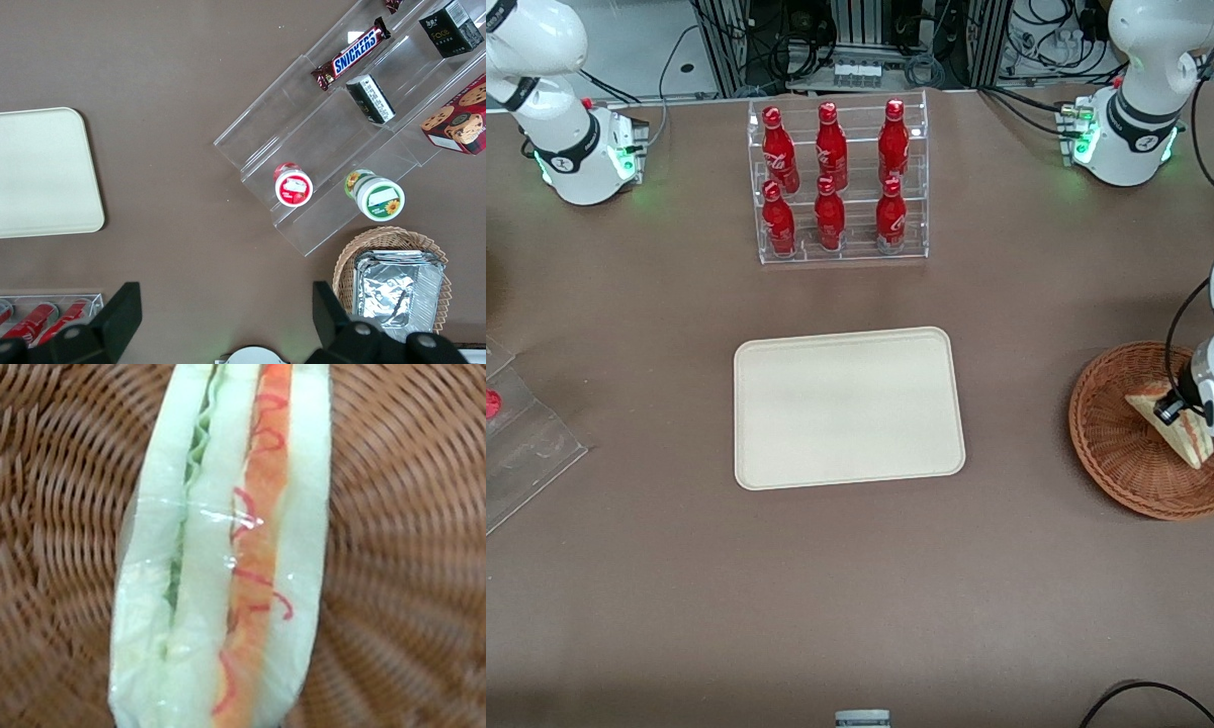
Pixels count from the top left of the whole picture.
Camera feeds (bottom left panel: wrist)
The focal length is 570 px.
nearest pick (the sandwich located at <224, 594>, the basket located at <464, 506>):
the sandwich
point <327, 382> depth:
6.4 inches
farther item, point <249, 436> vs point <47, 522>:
point <47, 522>
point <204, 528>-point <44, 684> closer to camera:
point <204, 528>
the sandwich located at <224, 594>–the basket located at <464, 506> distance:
5.4 inches
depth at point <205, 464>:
6.0 inches
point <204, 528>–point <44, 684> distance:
6.3 inches
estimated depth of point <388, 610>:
9.9 inches
